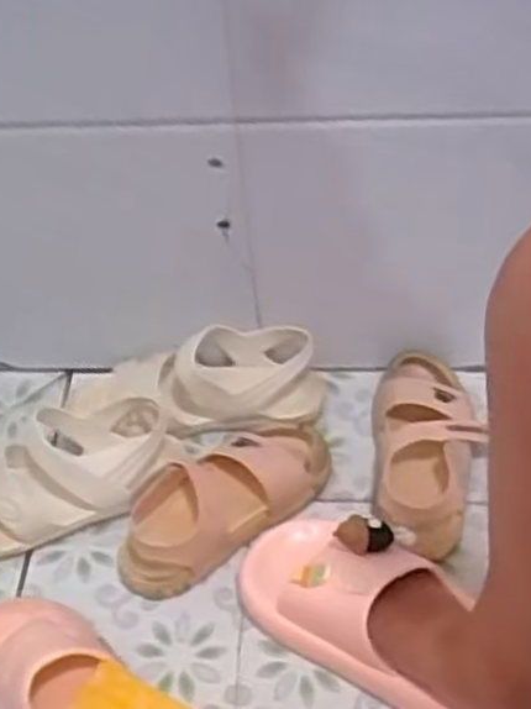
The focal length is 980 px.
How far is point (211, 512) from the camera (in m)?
0.833
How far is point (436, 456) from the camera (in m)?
0.851
